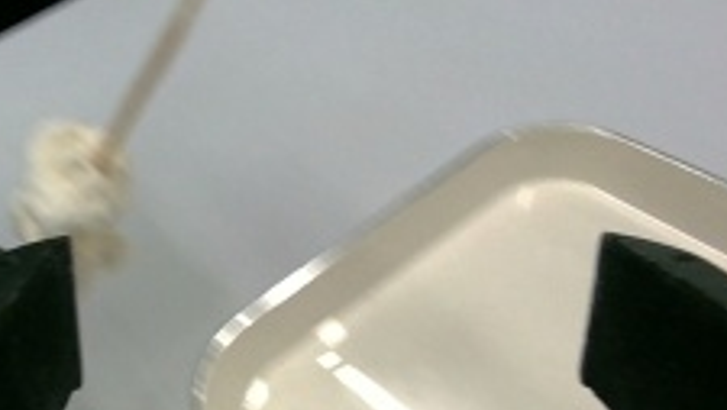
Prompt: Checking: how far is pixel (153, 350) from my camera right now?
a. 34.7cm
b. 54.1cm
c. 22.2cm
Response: c

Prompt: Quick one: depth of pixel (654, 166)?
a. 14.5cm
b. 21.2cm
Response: b

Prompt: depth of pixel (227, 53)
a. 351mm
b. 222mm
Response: a

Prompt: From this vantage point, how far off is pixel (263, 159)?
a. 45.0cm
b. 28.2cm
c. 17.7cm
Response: b

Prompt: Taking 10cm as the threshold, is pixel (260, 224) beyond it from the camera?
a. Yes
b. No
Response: a

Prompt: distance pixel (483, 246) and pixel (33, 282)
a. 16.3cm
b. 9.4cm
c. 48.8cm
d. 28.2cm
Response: a

